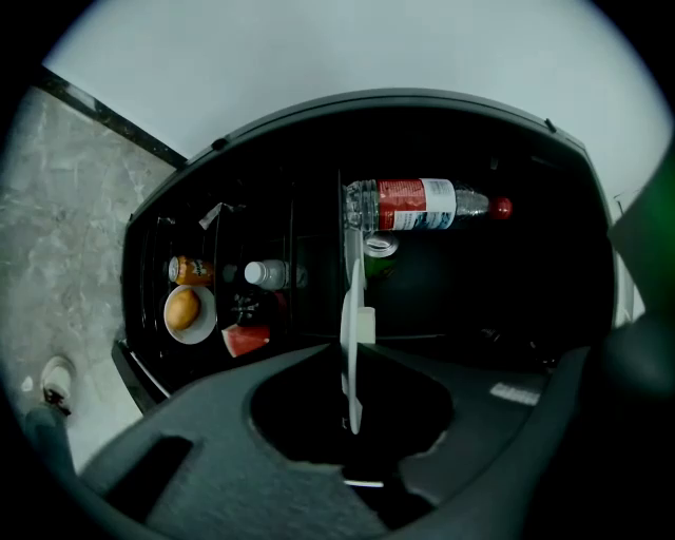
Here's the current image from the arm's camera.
What's the camera depth reading for the spot at [399, 222]? A rough figure will do.
Maybe 0.18 meters.
Is there a white-capped bottle in view? (yes/no)
yes
Where in the image can you see the red wedge?
[246, 340]
From where this photo was taken, how far away is the spot at [192, 294]? A rough figure will do.
It's 0.30 meters away.
Locate a red-capped bottle with one point.
[417, 203]
